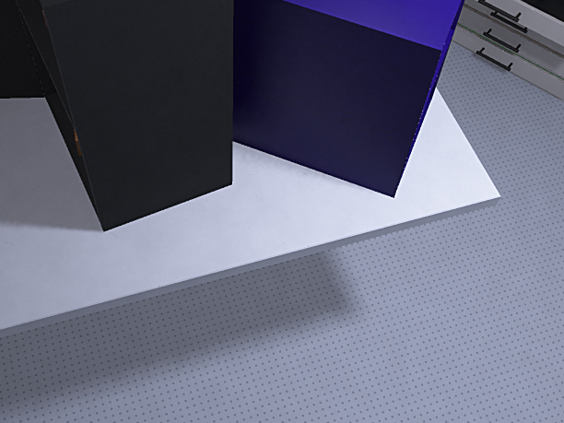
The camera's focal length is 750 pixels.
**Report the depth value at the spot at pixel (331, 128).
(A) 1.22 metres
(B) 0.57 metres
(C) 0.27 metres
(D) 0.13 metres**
(A)

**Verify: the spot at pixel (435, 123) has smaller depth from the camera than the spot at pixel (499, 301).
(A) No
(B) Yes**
(B)

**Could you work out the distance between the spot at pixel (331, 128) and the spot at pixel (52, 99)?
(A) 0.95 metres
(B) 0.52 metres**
(B)

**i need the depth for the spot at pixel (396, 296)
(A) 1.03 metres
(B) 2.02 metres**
(B)

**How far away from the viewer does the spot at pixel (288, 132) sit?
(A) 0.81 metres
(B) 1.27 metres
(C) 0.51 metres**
(B)

